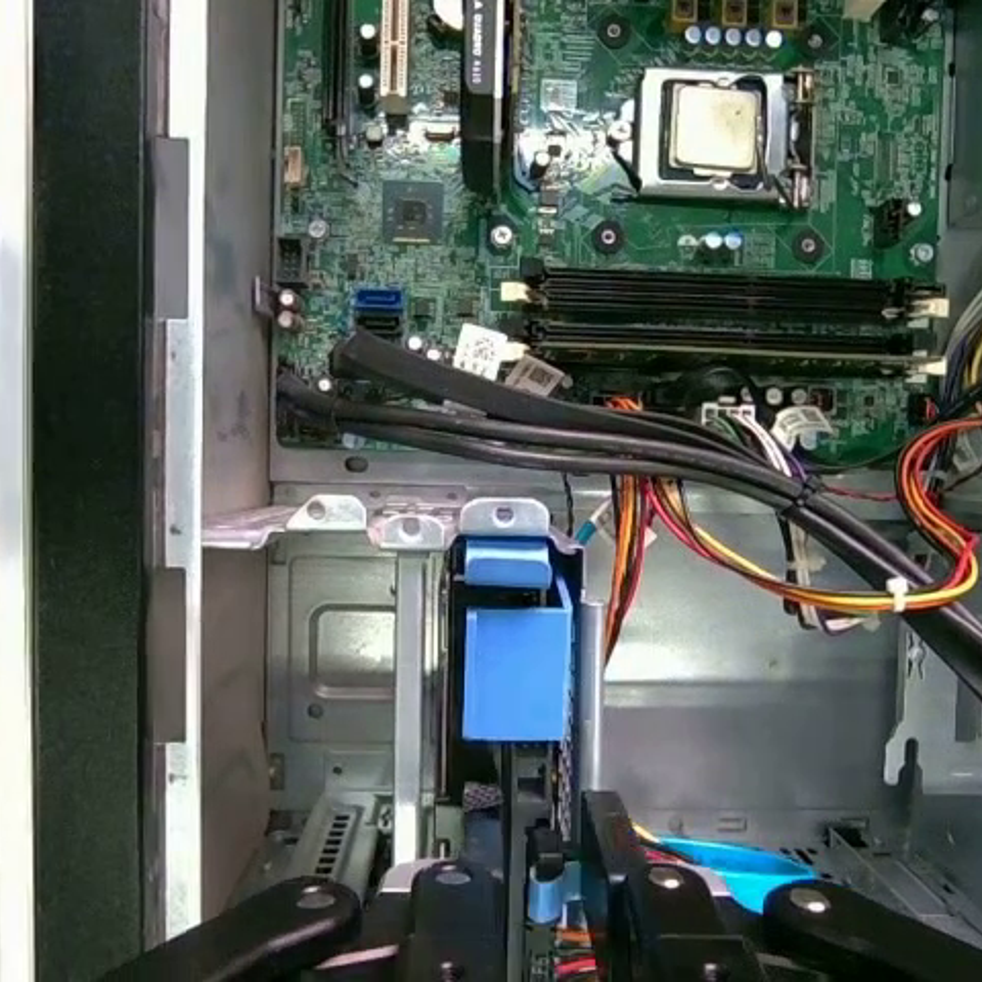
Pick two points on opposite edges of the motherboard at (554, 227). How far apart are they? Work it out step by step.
True span ≈ 24.4 cm
Opposite edges: (277, 225), (938, 230)
Apparent span = √((938 − 277)² + (230 − 225)²) = 661 px
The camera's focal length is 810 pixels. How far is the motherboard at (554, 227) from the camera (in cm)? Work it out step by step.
Depth = focal length × true span / apparent span = 810 × 24.4 / 661 = 29.9 cm
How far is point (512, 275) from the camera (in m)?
0.29
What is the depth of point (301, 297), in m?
0.29
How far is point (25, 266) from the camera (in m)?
0.30
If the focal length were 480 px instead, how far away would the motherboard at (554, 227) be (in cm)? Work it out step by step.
Depth = focal length × true span / apparent span = 480 × 24.4 / 661 = 17.7 cm
